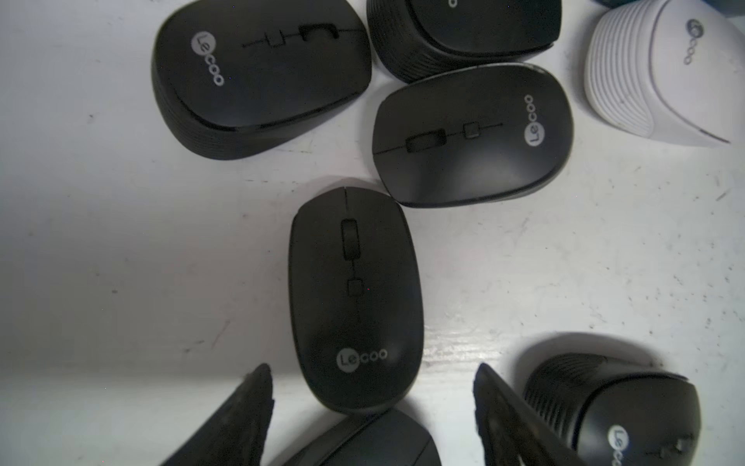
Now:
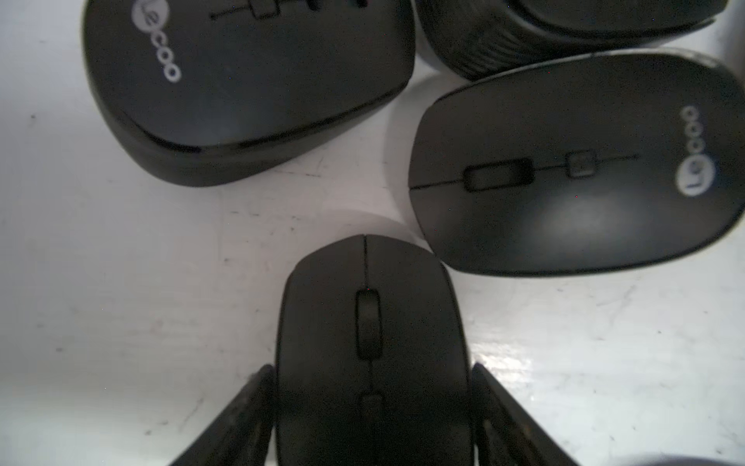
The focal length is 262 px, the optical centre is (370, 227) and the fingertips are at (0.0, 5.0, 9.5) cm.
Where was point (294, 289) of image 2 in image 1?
[298, 224]
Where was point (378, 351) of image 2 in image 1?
[357, 254]
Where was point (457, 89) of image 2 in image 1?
[400, 89]
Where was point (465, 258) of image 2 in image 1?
[411, 196]
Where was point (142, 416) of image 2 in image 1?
[182, 338]
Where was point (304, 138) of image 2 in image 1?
[302, 122]
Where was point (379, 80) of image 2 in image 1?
[350, 84]
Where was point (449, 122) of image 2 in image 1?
[395, 110]
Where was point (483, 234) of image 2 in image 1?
[420, 178]
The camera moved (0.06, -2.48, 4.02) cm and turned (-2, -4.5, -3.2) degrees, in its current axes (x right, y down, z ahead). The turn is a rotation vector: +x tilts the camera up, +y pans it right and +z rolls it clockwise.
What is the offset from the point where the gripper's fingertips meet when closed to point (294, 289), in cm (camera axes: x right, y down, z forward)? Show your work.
In image 1: (298, 224)
Lens distortion: small
Without the rotation = (298, 224) rotated by (2, 4.5, 3.2) degrees = (320, 212)
Disparity in y = 212 − 289 = -77 px
Pixels from centre = 212 − 227 = -15 px
Depth = (focal length × move down − pixels from centre × move ahead) ÷ disparity = (262 × (-2.48) − (-15) × 4.02) ÷ (-77) = (-649.76 − (-60.3)) ÷ (-77) = -589.46 ÷ (-77) = 7.7 cm
Right of the camera = (x − centre x) × depth ÷ focal length = (294 − 370) × 7.7 ÷ 262 = -2.2 cm
Down from the camera = (y − centre y) × depth ÷ focal length = (289 − 227) × 7.7 ÷ 262 = 1.8 cm
From the fingertips = (right, down, depth) − fingertips = (-2.2, 1.8, 7.7) − (0.0, 5.0, 9.5) = (-2.2, -3.2, -1.8) cm
Would the fingertips close on that exact spot? no
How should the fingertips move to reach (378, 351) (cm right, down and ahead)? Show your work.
In image 1: (357, 254)
Lens distortion: small
Without the rotation = (357, 254) rotated by (2, 4.5, 3.2) degrees = (376, 245)
Disparity in y = 245 − 351 = -106 px
Pixels from centre = 245 − 227 = 18 px
Depth = (focal length × move down − pixels from centre × move ahead) ÷ disparity = (262 × (-2.48) − 18 × 4.02) ÷ (-106) = (-649.76 − 72.36) ÷ (-106) = -722.12 ÷ (-106) = 6.8 cm
Right of the camera ≈ 0.2 cm
Down from the camera ≈ 3.0 cm
From the fingertips = (right, down, depth) − fingertips = (0.2, 3.0, 6.8) − (0.0, 5.0, 9.5) = (0.2, -2.0, -2.7) cm
Would the fingertips close on that exact spot? no
